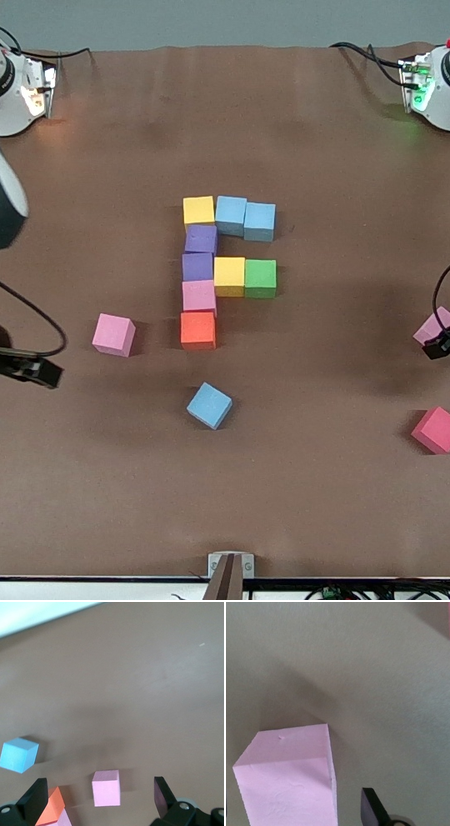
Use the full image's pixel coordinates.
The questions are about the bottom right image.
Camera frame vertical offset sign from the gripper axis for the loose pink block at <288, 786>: up
